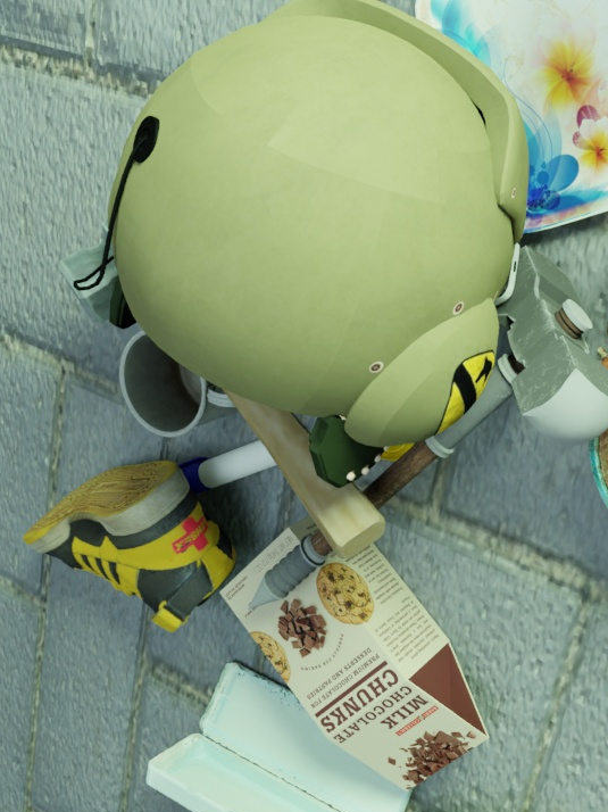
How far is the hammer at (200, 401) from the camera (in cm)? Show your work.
Edge pixels: (62, 267), (371, 542)
Physical span parallel to the image plane ≈ 28.3 cm
Span in pixels = √((371 - 62)² + (542 - 267)²) = 414 px
Focal length ≈ 1040 px
Distance = focal length · physical span / span in pixels = 1040 · 28.3 / 414 = 71.1 cm
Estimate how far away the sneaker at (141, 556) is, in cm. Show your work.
Edge pixels: (79, 486), (199, 605)
Physical span parallel to the image plane ≈ 14.2 cm
Span in pixels = √((199 - 79)² + (605 - 486)²) = 169 px
Distance = focal length · physical span / span in pixels = 1040 · 14.2 / 169 = 87.4 cm
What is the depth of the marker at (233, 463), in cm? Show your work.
Edge pixels: (186, 480), (269, 452)
Physical span parallel to the image plane ≈ 7.0 cm
Span in pixels = √((269 - 186)² + (480 - 452)²) = 88 px
Distance = focal length · physical span / span in pixels = 1040 · 7.0 / 88 = 82.7 cm
